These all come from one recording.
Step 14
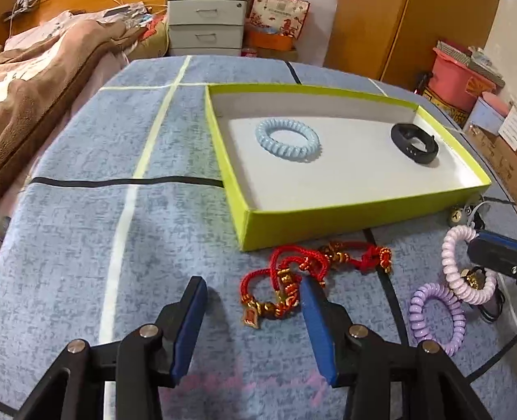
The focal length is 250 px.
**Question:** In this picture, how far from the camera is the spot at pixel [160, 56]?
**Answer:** around 102.1 cm

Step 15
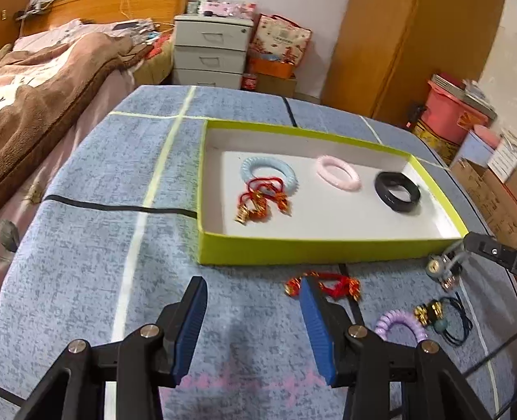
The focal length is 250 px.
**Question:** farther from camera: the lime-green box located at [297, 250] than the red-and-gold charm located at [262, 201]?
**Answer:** nope

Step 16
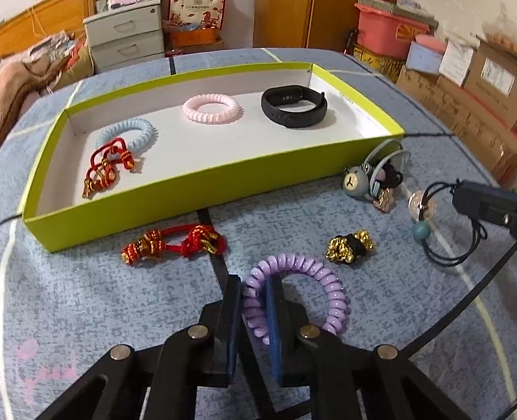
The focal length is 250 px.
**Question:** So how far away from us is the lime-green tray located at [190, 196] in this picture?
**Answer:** around 13.9 cm

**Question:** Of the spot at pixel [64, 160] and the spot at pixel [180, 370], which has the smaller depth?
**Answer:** the spot at pixel [180, 370]

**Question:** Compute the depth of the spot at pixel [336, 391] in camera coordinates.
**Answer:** around 5.1 cm

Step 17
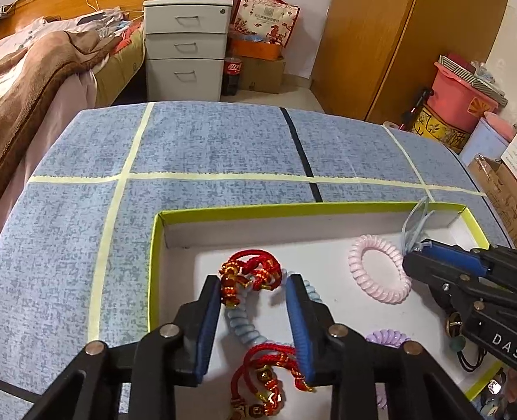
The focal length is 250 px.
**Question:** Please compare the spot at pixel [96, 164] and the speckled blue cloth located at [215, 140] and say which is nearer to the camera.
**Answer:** the spot at pixel [96, 164]

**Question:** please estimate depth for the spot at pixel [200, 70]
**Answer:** around 106.8 cm

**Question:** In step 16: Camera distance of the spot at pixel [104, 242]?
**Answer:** around 13.3 cm

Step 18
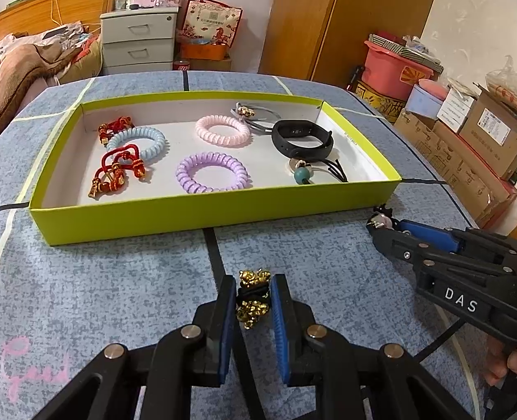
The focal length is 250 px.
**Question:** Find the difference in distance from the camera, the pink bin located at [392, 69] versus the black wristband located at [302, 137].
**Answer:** around 57.1 cm

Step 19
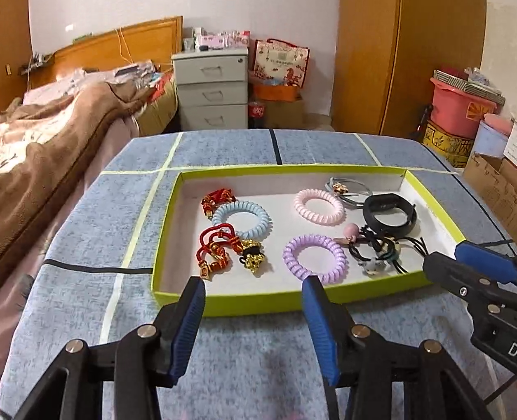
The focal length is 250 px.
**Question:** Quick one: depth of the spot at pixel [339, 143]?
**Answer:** around 38.5 cm

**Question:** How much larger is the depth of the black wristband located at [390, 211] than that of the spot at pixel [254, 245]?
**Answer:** around 5.6 cm

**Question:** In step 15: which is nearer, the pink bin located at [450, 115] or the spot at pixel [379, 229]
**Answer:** the spot at pixel [379, 229]

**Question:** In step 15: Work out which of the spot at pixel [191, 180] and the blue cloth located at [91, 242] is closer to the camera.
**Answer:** the blue cloth located at [91, 242]

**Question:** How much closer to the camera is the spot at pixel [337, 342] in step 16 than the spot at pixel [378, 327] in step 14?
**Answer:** 4.6 cm

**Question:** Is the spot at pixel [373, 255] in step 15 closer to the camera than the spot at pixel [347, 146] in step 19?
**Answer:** yep

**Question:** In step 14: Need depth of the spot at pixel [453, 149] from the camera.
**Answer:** around 23.5 cm

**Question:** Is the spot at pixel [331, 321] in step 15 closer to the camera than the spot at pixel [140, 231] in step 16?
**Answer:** yep

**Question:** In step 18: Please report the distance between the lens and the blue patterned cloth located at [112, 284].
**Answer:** around 12.0 cm

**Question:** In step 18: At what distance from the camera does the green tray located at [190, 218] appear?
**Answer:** around 14.4 cm

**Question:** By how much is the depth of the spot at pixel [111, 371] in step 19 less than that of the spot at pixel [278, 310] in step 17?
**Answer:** 7.7 cm

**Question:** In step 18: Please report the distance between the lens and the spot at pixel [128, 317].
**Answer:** around 11.1 cm

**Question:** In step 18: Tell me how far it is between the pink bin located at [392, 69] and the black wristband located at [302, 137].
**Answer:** around 92.3 cm

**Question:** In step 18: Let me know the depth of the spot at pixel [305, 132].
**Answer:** around 25.8 cm

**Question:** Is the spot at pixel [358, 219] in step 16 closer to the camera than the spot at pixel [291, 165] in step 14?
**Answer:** yep

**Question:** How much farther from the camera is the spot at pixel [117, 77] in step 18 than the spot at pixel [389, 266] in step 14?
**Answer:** 18.0 cm

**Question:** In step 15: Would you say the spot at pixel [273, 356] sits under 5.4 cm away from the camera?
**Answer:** nope

